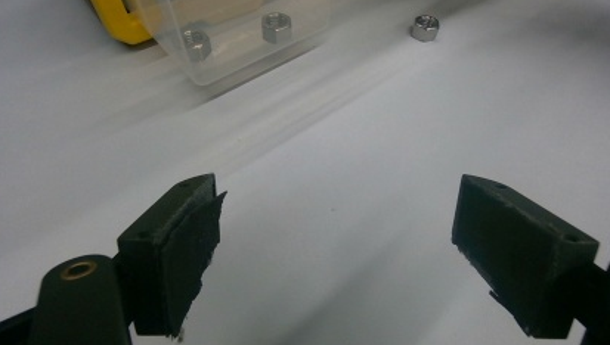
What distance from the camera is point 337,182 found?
196 mm

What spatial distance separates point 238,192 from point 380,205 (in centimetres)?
8.4

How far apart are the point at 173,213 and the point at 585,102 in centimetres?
30.7

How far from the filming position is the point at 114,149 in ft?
0.673

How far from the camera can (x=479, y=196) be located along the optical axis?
84 millimetres

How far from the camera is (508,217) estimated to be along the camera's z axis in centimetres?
7.5

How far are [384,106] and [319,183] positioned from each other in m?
0.083

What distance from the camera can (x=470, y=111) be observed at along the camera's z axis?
0.769ft

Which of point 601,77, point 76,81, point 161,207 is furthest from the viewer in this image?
point 601,77

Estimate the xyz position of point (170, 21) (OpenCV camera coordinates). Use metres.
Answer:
(-0.081, -0.092, 0.193)

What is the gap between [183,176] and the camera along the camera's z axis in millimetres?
196

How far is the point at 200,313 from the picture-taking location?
6.00 inches

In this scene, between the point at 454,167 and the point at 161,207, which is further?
the point at 454,167

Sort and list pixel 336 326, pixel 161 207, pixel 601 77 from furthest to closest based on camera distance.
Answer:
pixel 601 77 → pixel 336 326 → pixel 161 207

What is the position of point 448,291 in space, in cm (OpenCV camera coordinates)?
(7.3, 6.1, 16.1)

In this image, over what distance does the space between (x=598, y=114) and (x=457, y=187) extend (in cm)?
14.3

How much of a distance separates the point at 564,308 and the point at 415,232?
0.372 feet

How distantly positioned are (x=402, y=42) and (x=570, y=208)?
180mm

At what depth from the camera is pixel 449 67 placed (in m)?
0.262

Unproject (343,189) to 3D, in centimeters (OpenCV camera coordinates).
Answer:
(2.3, 1.0, 19.3)

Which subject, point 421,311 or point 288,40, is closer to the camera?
point 421,311

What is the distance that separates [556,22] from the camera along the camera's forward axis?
30.6 cm

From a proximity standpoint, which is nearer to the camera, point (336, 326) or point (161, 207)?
point (161, 207)
